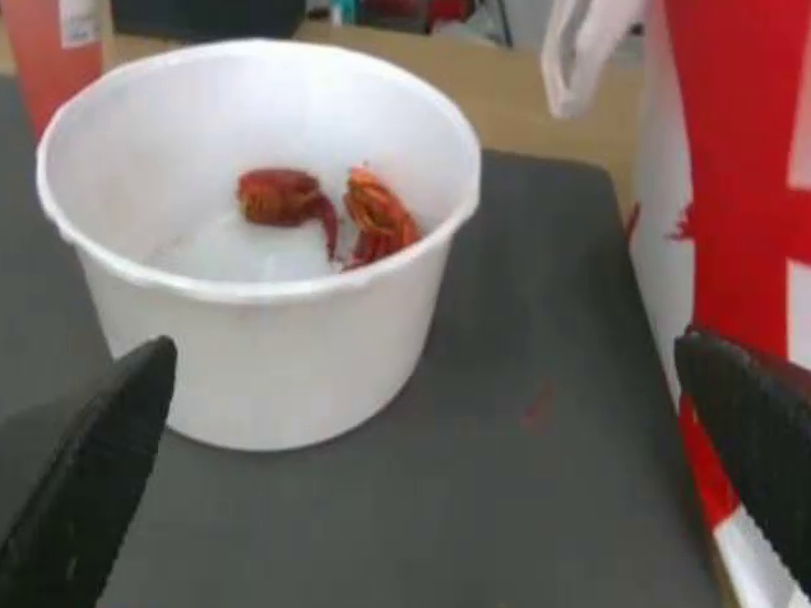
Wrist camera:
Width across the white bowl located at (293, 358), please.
208 mm.
